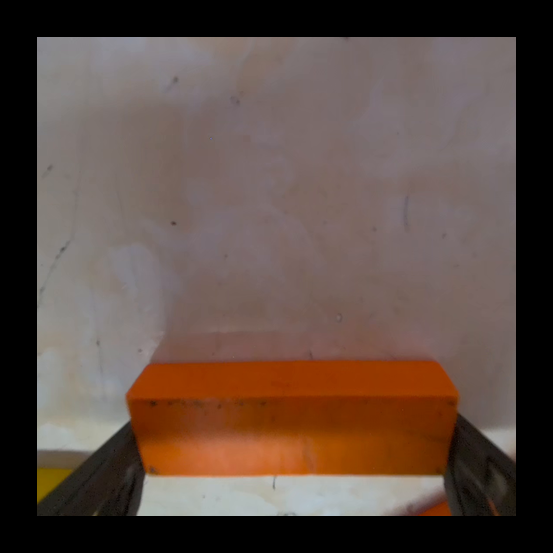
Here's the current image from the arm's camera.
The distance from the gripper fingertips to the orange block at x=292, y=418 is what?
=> approximately 0.9 inches
